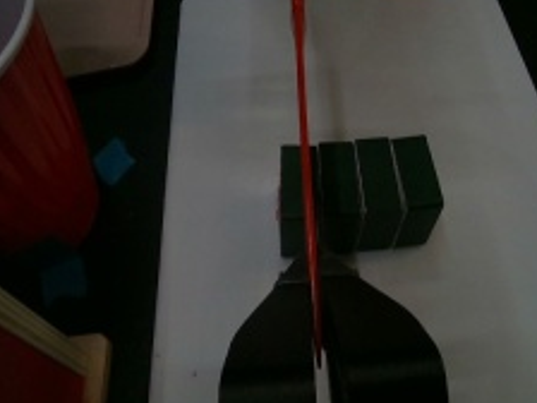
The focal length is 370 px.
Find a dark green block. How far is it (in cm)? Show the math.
Location: (423, 197)
Endpoints: (401, 192), (439, 190)
Apparent size = √((439 − 401)² + (192 − 190)²) = 38 px
Actual size ≈ 1.9 cm
Distance = focal length × actual size ÷ apparent size = 370 × 1.9 ÷ 38 = 18.5 cm
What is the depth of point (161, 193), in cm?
22.1
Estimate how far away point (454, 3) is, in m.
0.294
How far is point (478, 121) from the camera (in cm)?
24.9
